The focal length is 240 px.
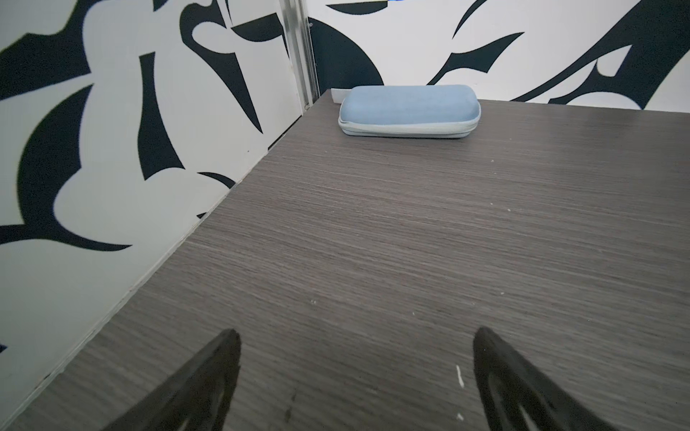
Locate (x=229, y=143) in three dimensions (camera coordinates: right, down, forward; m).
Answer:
(-0.169, -0.088, 0.339)

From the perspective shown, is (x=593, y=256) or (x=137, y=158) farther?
(x=137, y=158)

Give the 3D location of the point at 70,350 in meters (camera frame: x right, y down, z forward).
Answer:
(-0.242, 0.114, 0.209)

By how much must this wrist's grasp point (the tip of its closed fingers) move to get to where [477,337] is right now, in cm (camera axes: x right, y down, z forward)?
(5.5, 0.0, 0.8)

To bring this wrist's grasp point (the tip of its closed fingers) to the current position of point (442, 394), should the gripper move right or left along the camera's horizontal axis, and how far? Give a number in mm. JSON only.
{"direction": "right", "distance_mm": 53}

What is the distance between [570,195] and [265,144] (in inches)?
15.94

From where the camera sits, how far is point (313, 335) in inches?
6.33

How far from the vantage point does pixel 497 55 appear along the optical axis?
1.216 feet

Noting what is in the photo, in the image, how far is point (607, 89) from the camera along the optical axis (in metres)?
0.348

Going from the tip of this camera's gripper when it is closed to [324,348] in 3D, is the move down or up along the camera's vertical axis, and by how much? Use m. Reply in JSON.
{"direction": "down", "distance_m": 0.033}

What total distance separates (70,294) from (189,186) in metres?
0.136

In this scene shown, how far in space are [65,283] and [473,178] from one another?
0.387 meters

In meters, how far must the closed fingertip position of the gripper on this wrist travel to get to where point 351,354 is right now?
0.067

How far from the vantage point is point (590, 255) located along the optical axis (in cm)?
18.7

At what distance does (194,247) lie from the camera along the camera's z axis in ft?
0.743

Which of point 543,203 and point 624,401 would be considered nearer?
point 624,401

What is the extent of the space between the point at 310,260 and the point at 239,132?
0.802 feet

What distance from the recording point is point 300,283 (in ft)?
0.620

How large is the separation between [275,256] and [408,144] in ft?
0.700

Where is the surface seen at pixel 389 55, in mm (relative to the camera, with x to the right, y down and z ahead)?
(69, -250, 420)

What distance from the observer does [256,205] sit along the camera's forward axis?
0.260 m

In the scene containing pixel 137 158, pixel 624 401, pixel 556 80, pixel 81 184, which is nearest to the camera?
pixel 624 401

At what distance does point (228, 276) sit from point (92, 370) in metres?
0.093

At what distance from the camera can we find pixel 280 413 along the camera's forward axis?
134 millimetres

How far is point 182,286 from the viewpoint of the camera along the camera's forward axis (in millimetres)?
198

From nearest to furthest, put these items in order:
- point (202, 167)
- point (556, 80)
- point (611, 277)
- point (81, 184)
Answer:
1. point (611, 277)
2. point (81, 184)
3. point (202, 167)
4. point (556, 80)

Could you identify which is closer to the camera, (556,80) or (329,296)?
(329,296)
